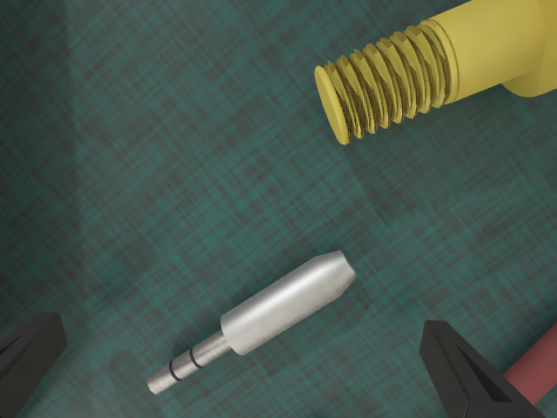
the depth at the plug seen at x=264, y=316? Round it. 10cm
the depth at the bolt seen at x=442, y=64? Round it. 8cm
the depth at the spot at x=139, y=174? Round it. 11cm
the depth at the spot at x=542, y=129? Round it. 10cm
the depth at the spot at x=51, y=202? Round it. 11cm
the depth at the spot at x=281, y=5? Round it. 10cm
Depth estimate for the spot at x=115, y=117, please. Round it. 11cm
